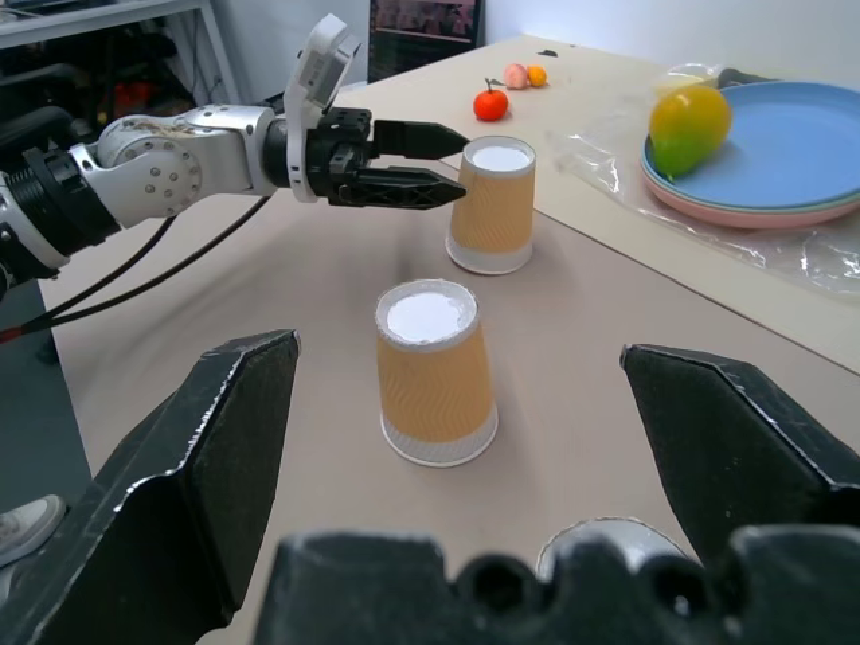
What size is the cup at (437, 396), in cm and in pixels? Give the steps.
Physical size ≈ 10.4 cm
Endpoints: (429, 279), (443, 467)
Apparent size = sqrt((443 - 429)^2 + (467 - 279)^2) = 189 px
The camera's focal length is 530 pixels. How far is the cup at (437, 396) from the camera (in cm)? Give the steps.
Depth = focal length * physical size / apparent size = 530 * 10.4 / 189 = 29.2 cm
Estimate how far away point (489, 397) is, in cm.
29.4
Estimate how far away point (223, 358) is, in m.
0.08
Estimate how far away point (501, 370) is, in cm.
34.8
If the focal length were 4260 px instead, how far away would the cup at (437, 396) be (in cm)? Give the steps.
Depth = focal length * physical size / apparent size = 4260 * 10.4 / 189 = 234.4 cm
